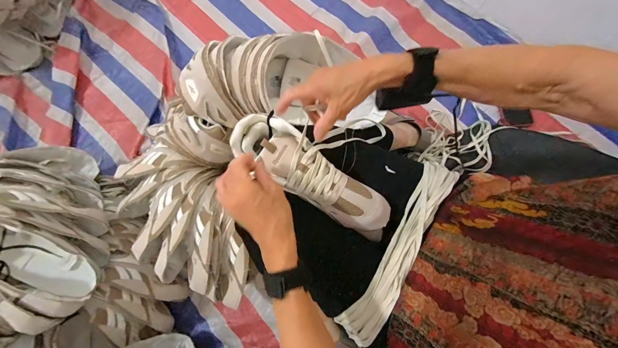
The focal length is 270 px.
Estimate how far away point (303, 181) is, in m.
0.384
